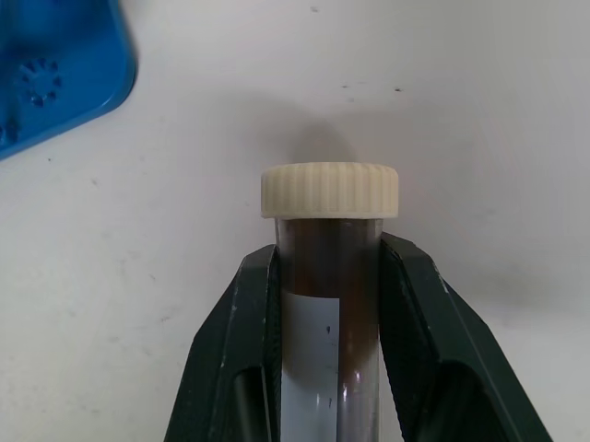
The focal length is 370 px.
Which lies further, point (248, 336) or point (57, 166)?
point (57, 166)

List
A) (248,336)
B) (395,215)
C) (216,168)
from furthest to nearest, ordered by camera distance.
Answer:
1. (216,168)
2. (395,215)
3. (248,336)

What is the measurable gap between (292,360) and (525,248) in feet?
0.223

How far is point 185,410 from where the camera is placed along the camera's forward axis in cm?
5.6

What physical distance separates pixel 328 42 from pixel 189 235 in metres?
0.072

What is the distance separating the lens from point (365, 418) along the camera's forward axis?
0.086 metres

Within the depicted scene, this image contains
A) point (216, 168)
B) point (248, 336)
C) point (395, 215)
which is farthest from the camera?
point (216, 168)

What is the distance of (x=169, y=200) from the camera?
0.118m

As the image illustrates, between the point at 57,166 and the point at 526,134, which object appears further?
the point at 57,166

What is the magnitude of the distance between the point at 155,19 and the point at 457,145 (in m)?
0.101

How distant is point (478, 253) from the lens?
99mm

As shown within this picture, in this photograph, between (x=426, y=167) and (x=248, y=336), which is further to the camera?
(x=426, y=167)

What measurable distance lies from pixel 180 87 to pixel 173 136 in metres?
0.015

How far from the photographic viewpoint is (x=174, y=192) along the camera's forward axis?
0.118 m

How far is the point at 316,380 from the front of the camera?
8.4cm

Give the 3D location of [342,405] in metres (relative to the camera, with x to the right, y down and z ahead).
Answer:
(0.011, 0.042, 0.084)

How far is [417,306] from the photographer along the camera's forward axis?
0.068m

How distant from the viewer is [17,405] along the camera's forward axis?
0.136 m

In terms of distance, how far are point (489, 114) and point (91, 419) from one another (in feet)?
0.533

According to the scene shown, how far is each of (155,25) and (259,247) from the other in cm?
7.9

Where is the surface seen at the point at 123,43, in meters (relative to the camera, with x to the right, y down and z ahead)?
(-0.054, -0.057, 0.116)

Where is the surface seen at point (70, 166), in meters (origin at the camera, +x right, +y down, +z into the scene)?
(-0.078, -0.020, 0.126)

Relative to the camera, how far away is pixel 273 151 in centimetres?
11.0
